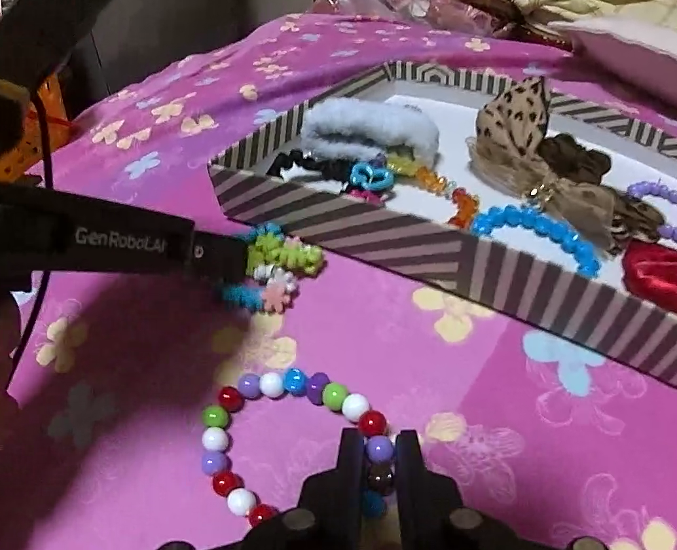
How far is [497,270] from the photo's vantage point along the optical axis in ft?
0.480

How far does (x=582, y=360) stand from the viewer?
140mm

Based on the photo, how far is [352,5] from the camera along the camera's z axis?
755 mm

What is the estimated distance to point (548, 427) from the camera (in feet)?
0.403

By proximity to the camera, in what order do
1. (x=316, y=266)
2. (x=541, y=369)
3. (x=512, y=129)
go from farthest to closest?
(x=512, y=129) > (x=316, y=266) > (x=541, y=369)

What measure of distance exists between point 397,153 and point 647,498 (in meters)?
0.216

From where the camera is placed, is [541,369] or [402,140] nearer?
[541,369]

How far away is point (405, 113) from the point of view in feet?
0.754

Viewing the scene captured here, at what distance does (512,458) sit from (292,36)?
0.722 metres

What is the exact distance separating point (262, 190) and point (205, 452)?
0.127 metres

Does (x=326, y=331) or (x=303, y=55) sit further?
(x=303, y=55)

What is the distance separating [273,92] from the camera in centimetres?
38.2

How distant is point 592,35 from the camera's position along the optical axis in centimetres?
34.4

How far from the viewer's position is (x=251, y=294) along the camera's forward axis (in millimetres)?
180

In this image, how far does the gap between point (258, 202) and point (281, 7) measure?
5.368ft

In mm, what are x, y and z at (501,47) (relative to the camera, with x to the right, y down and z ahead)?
(245, -375, 529)

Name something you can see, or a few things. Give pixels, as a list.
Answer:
- crocheted hair tie [276,267]

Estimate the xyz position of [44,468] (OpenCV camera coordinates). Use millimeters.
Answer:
(-137, 79, 130)
